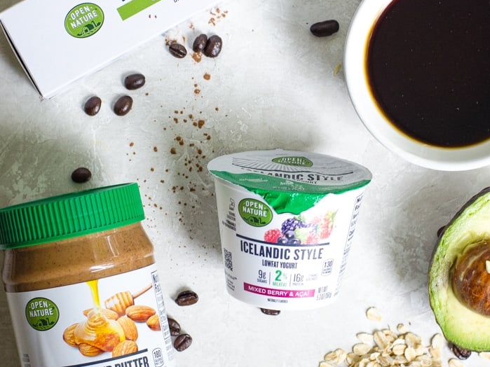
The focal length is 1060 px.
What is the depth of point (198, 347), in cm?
60.5
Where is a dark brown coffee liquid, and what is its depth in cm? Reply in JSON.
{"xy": [452, 61], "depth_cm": 55.7}
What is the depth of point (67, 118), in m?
0.591
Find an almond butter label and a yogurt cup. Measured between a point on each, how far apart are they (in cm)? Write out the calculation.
Almond butter label: pixel (94, 344), depth ≈ 50.4 cm
Yogurt cup: pixel (285, 225), depth ≈ 51.9 cm
Difference in the image plane ≈ 10.7 cm
Depth difference = 51.9 - 50.4 = 1.5 cm
Distance = √(difference in the image plane² + depth difference²) = √(10.7² + 1.5²) = 10.8 cm
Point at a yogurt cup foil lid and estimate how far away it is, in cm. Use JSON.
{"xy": [290, 176], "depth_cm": 52.6}
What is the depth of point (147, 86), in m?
0.595
